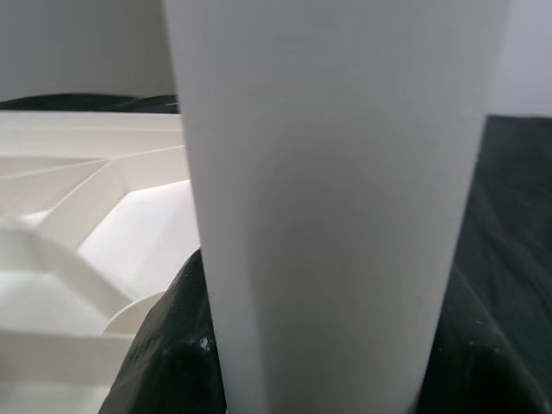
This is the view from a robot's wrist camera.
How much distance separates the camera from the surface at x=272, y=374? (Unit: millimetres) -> It's 57 mm away.
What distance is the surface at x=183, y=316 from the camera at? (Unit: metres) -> Around 0.059 m.
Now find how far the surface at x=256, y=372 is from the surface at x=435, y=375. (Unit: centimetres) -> The distance is about 3.0 cm.
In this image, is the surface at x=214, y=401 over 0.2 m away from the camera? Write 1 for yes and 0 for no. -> 0
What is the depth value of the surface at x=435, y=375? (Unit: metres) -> Maybe 0.058 m.
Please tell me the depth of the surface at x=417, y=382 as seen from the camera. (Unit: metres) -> Roughly 0.058 m from the viewpoint.
